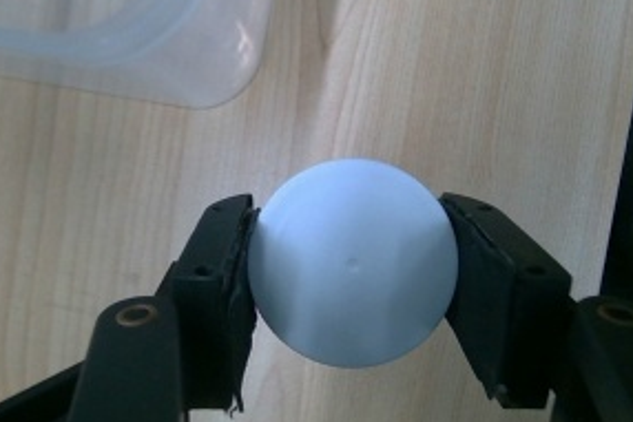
The real-world width of the white ball at column 353, row 261 is close to 3.9 centimeters.
The direct distance between the box at column 129, row 18 and the white ball at column 353, row 261 works out to 18.3 centimeters.
Of the box at column 129, row 18 and the white ball at column 353, row 261, the one in front from the camera's view is the white ball.
